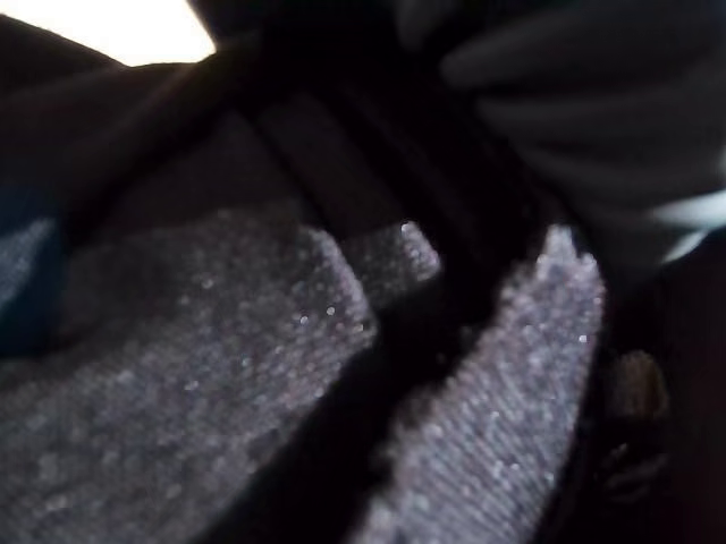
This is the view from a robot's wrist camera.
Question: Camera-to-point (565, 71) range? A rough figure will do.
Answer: Estimated at 6 cm.

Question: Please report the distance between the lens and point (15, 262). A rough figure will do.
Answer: Estimated at 5 cm.

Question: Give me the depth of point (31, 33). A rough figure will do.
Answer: The camera is 7 cm from point (31, 33).

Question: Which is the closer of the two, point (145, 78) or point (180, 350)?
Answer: Going with point (180, 350).

